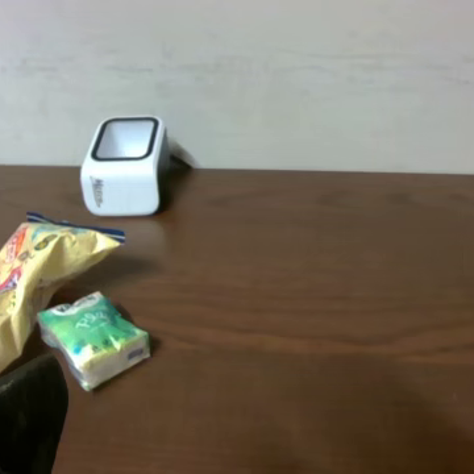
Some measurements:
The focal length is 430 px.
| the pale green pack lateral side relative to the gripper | left |
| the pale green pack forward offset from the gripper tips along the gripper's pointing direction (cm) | 16.1 |
